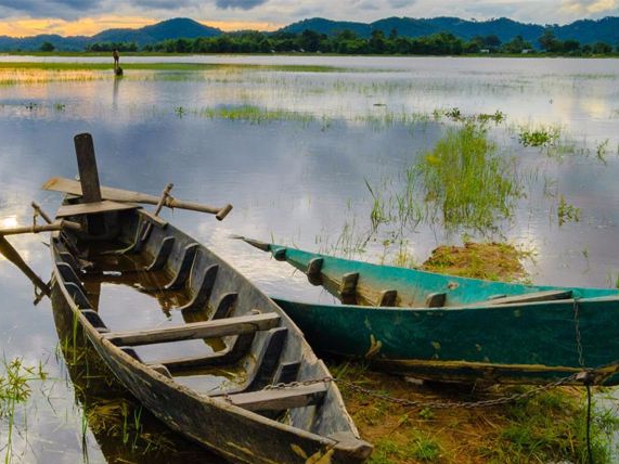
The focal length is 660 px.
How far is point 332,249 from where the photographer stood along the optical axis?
9776 mm

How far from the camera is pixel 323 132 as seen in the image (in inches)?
792

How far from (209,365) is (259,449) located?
213 centimetres

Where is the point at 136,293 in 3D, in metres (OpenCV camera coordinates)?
(-2.14, 0.75, 8.18)

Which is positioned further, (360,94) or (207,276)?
(360,94)

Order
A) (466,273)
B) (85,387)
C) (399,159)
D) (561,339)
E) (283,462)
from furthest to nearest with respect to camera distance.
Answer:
(399,159), (466,273), (85,387), (561,339), (283,462)

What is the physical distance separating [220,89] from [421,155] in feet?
67.8

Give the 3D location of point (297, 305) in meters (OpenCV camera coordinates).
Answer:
(-0.10, 0.63, 5.71)

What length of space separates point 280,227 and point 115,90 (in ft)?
80.7

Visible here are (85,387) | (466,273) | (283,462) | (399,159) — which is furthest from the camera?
(399,159)

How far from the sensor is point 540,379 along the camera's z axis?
15.3ft

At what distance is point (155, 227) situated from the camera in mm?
8966

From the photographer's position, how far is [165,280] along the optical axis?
830 centimetres

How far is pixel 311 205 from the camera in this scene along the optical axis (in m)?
12.3

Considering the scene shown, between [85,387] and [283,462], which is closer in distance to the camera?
[283,462]

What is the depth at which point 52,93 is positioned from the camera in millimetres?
31061

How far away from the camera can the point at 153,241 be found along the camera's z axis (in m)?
8.98

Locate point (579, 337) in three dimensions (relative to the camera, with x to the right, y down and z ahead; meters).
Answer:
(1.73, 0.68, 4.20)

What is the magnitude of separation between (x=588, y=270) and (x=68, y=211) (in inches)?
280

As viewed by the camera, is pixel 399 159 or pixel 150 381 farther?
pixel 399 159

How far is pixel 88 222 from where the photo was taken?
384 inches

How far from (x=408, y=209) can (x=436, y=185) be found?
71.5 inches

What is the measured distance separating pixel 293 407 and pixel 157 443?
1.34 meters
